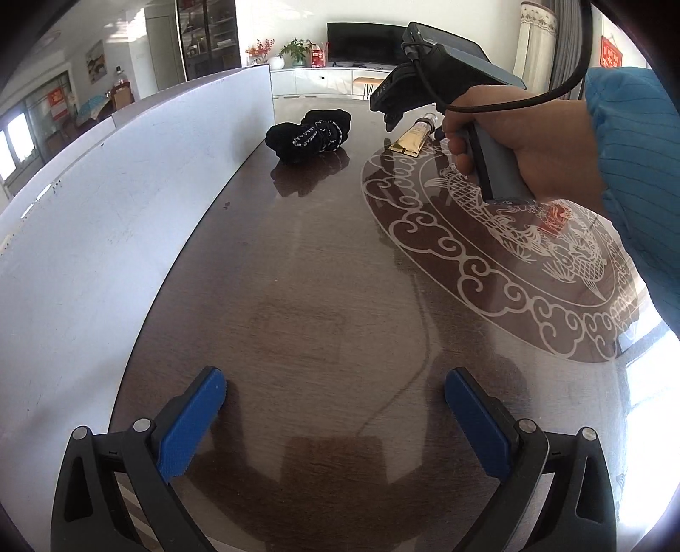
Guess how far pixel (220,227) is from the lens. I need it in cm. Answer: It's about 18.0 cm away.
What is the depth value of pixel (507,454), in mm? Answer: About 54 mm.
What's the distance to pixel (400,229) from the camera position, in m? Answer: 0.175 m or so.
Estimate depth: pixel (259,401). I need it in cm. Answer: Depth: 10.9 cm.
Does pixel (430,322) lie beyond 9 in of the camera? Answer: No.
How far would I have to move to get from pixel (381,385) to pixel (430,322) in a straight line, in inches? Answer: About 1.7 in apart.
